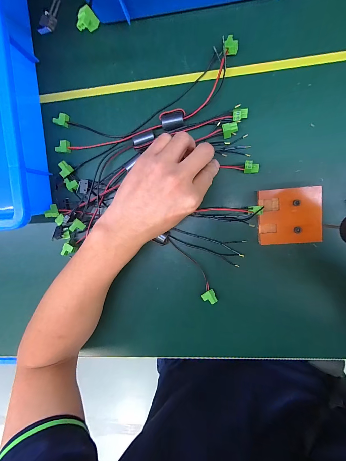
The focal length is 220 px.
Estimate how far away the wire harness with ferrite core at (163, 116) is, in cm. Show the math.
Endpoints: (54, 150), (225, 72)
True size ≈ 24.7 cm
Size in pixels = √((225 - 54)² + (150 - 72)²) = 188 px
Distance from the camera = focal length · true size / size in pixels = 220 · 24.7 / 188 = 28.9 cm
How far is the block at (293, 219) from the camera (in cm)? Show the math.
Endpoints: (258, 217), (322, 217)
True size ≈ 8.5 cm
Size in pixels = 322 - 258 = 64 px
Distance from the camera = focal length · true size / size in pixels = 220 · 8.5 / 64 = 29.2 cm
